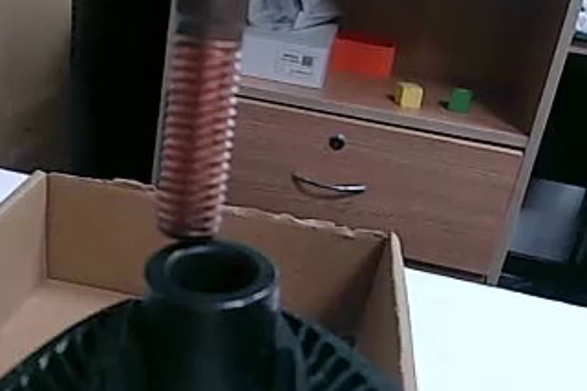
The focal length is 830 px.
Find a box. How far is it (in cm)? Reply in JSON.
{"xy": [288, 57], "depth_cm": 109.7}
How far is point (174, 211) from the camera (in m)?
0.119
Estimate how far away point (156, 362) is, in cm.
12.2
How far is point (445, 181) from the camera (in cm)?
101.6
